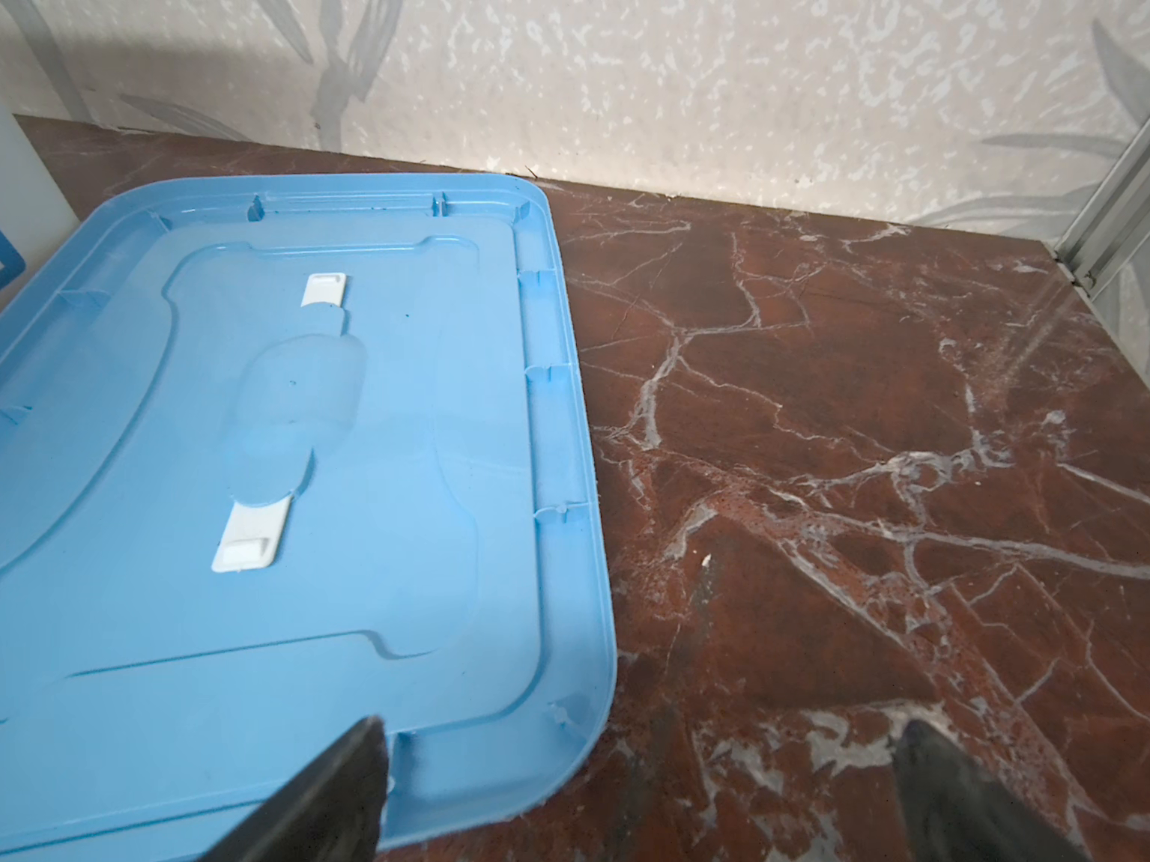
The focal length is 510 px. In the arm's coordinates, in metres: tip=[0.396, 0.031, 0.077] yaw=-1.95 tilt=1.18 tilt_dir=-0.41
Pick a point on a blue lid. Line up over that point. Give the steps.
Blue lid: pixel (156, 398)
Where the gripper would land: (612, 806)
Error right in the picture ≈ -0.198 m
Error up in the picture ≈ 0.137 m
Picture right, in the arm's axes = (cos(yaw), sin(yaw)) = (cos(-1.95), sin(-1.95)) = (-0.370, -0.929)
Picture up, in the arm's axes = (-sin(yaw), cos(yaw)) = (0.929, -0.370)
Move = error right · picture right + error up · picture up = -0.198 · (-0.370, -0.929) + 0.137 · (0.929, -0.370) = (0.201, 0.133) m
Goal = tip + move = (0.396, 0.031) + (0.201, 0.133) = (0.597, 0.164) m
Length of the move = √(0.201² + 0.133²) = 0.241 m
Lined up before the move (within 0.02 m)? 0.241 ≥ 0.02, so no
